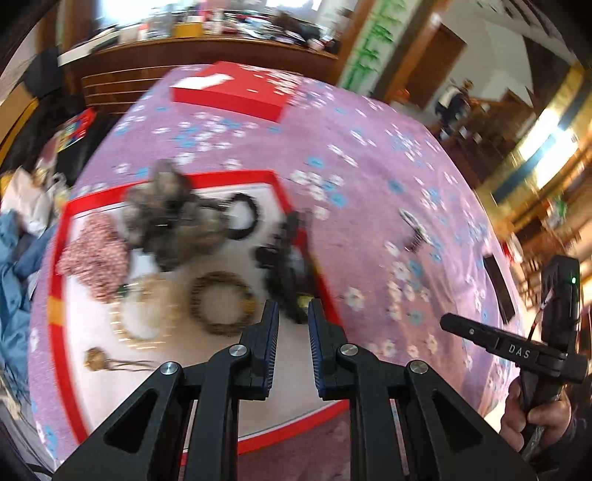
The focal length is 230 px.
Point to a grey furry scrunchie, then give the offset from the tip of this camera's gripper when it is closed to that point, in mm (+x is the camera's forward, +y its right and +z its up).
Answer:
(170,218), offset (38, -103, 59)

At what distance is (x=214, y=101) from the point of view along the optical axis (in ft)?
1.13

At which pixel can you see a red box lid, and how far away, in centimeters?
(229, 91), 34.1 centimeters

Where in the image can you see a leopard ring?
(222, 303)

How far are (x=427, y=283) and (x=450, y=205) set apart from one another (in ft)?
0.85

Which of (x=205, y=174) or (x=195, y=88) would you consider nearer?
(x=205, y=174)

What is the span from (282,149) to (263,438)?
368 millimetres

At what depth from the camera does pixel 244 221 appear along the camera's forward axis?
239 millimetres

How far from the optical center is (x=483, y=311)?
0.958 ft

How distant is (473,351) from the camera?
244 millimetres

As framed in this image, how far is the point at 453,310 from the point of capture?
0.27m

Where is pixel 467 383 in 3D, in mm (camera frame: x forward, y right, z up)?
(213, 253, -198)

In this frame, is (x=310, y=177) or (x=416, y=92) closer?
(x=310, y=177)

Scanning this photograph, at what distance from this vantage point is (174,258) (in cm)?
15.7

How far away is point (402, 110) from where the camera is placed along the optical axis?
301.8 centimetres

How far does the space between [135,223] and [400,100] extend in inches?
181.32

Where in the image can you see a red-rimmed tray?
[56,285]

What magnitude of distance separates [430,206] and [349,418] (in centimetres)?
39.0

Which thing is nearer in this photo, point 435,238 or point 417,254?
point 417,254

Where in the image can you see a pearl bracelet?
(148,318)

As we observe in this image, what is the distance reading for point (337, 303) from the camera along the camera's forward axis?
231 mm

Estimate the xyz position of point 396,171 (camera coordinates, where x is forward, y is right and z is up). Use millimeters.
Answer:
(407, 207, 153)

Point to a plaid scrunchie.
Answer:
(93,255)
